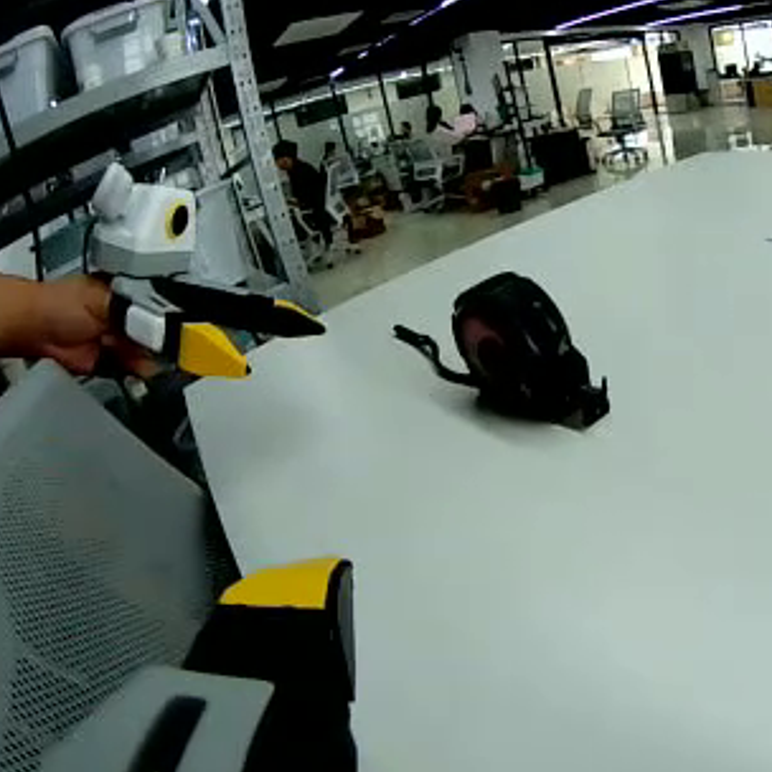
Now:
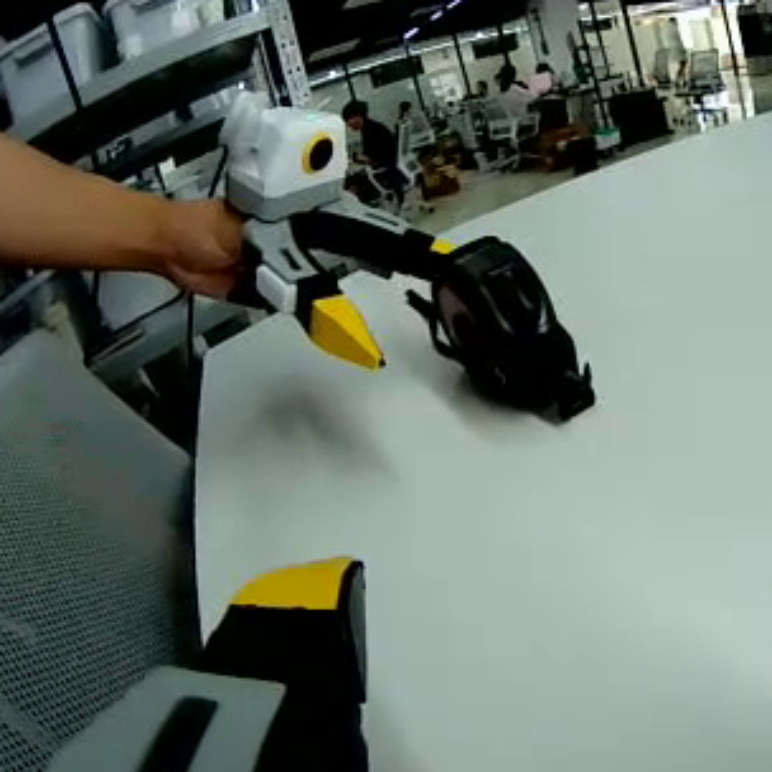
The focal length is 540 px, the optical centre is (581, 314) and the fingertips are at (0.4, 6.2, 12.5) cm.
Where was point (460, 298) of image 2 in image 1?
[489, 325]
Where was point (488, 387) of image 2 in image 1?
[507, 404]
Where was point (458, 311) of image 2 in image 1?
[485, 336]
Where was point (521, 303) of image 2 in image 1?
[549, 327]
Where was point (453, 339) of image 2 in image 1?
[473, 363]
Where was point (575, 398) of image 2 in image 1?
[595, 408]
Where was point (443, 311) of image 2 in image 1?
[463, 339]
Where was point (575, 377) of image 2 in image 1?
[591, 390]
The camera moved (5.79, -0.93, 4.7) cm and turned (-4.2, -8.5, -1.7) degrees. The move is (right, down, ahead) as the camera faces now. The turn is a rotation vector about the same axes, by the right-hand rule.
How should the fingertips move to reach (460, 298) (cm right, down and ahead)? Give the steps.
In image 1: (489, 325)
Lens distortion: small
Without the rotation = (489, 325) rotated by (4.2, 8.5, 1.7) degrees = (570, 284)
Parallax in x = 570 - 460 = 110 px
Pixels from centre = 570 - 581 = -11 px
Depth = (focal length × move right - pixels from centre × move ahead) / parallax = (540 × 5.79 - (-11) × 4.7) / 110 = (3126.6 - (-51.7)) / 110 = 3178.3 / 110 = 28.9 cm
Right of the camera = (x - centre x) × depth / focal length = (460 - 581) × 28.9 / 540 = -6.5 cm
Down from the camera = (y - centre y) × depth / focal length = (298 - 314) × 28.9 / 540 = -0.9 cm
From the fingertips = (right, down, depth) - fingertips = (-6.5, -0.9, 28.9) - (0.4, 6.2, 12.5) = (-6.9, -7.1, 16.4) cm
Between the fingers? no
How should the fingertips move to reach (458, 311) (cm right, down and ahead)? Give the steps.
In image 1: (485, 336)
Lens distortion: small
Without the rotation = (485, 336) rotated by (4.2, 8.5, 1.7) degrees = (566, 295)
Parallax in x = 566 - 458 = 108 px
Pixels from centre = 566 - 581 = -15 px
Depth = (focal length × move right - pixels from centre × move ahead) / parallax = (540 × 5.79 - (-15) × 4.7) / 108 = (3126.6 - (-70.5)) / 108 = 3197.1 / 108 = 29.6 cm
Right of the camera ≈ -6.9 cm
Down from the camera ≈ -0.2 cm
From the fingertips = (right, down, depth) - fingertips = (-6.9, -0.2, 29.6) - (0.4, 6.2, 12.5) = (-7.3, -6.4, 17.1) cm
Between the fingers? no
